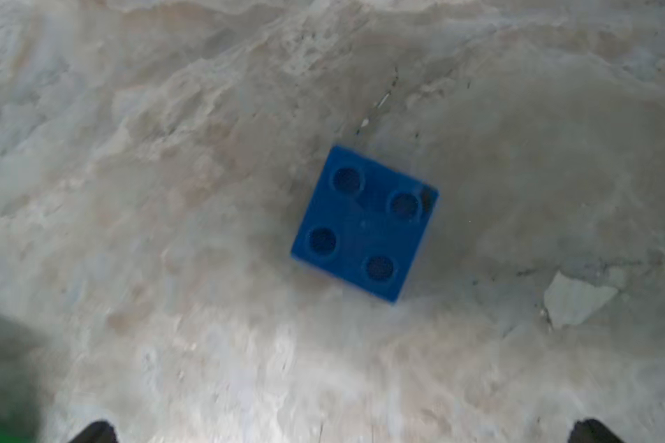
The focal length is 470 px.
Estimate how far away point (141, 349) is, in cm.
15.2
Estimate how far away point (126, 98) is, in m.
0.155
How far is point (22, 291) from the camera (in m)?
0.155
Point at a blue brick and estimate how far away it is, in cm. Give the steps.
Position in the image: (369, 212)
Endpoints: (340, 278), (388, 168)
Span in the image = √((388 − 340)² + (278 − 168)²) = 120 px
True span ≈ 3.1 cm
Depth = focal length × true span / span in the image = 470 × 3.1 / 120 = 12.1 cm
